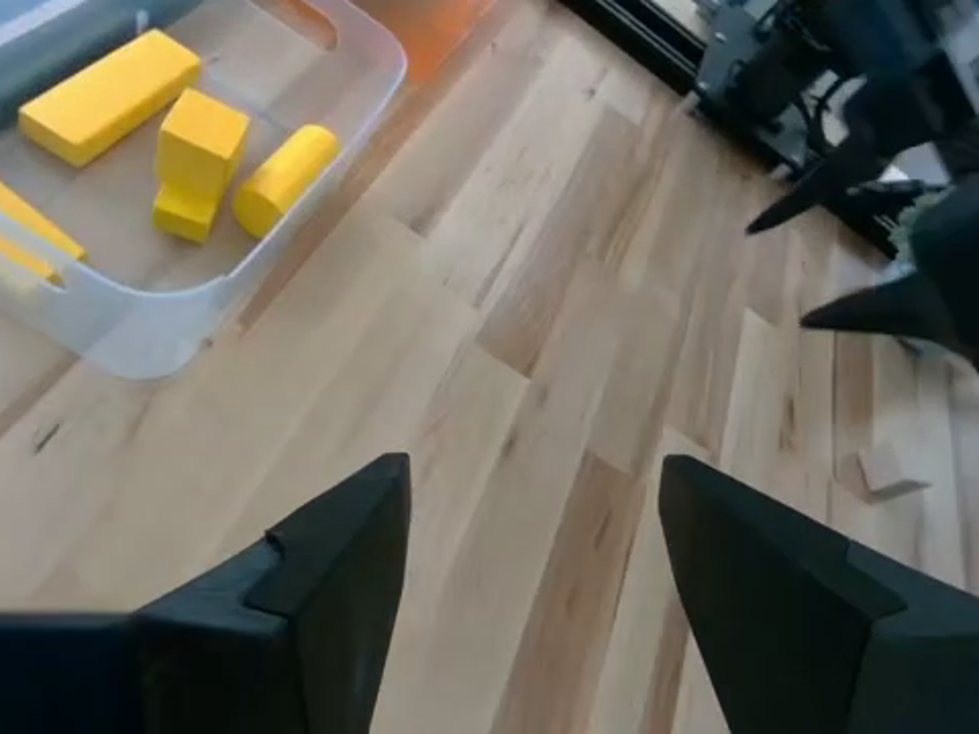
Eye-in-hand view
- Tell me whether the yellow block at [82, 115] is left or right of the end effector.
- left
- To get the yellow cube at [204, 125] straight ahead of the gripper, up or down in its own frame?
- up
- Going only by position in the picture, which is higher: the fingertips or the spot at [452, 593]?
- the fingertips
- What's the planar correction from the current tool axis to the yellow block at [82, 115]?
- left 7.6 in and up 2.5 in
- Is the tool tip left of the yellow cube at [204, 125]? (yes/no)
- no
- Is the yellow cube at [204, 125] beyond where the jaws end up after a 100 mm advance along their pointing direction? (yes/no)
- yes
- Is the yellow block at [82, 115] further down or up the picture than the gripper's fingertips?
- up
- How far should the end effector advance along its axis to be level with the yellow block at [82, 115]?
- 8.7 in
